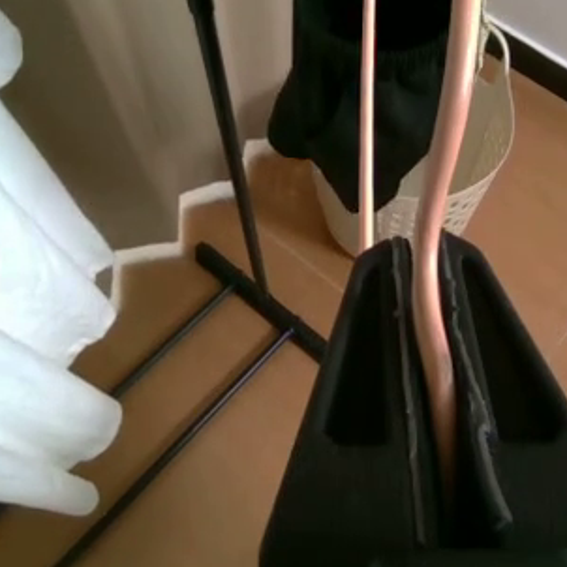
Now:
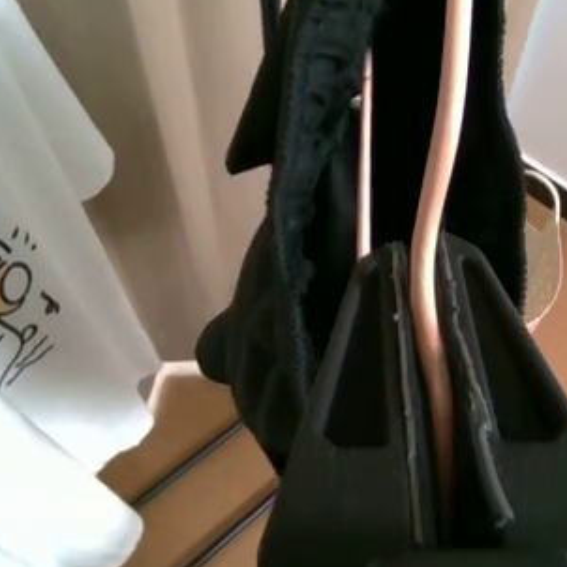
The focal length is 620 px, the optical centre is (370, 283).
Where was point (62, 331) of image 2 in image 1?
[1, 229]
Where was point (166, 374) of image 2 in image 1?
[123, 263]
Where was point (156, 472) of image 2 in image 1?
[131, 361]
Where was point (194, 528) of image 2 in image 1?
[175, 408]
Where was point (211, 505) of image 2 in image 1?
[189, 386]
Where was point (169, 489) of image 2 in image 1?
[146, 375]
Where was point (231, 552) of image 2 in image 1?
[214, 426]
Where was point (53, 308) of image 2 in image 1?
out of view
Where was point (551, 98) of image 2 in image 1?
out of view
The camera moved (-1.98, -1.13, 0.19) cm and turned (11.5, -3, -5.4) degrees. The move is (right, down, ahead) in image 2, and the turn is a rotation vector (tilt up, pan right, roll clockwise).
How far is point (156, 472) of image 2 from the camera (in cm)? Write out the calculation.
Same point in image 1: (131, 361)
Lens distortion: small
Without the rotation = (131, 361) rotated by (-11.5, 3, 5.4) degrees = (146, 467)
Shift in x = 146 − 156 = -10 px
Pixels from centre = 146 − 370 = -224 px
Depth = (focal length × move right − pixels from centre × move ahead) / shift = (620 × (-1.98) − (-224) × 0.19) / (-10) = (-1227.6 − (-42.56)) / (-10) = -1185.04 / (-10) = 118.5 cm
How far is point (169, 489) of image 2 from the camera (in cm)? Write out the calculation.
Same point in image 1: (146, 375)
Lens distortion: small
Without the rotation = (146, 375) rotated by (-11.5, 3, 5.4) degrees = (159, 484)
Shift in x = 159 − 169 = -10 px
Pixels from centre = 159 − 370 = -211 px
Depth = (focal length × move right − pixels from centre × move ahead) / shift = (620 × (-1.98) − (-211) × 0.19) / (-10) = (-1227.6 − (-40.09)) / (-10) = -1187.51 / (-10) = 118.8 cm
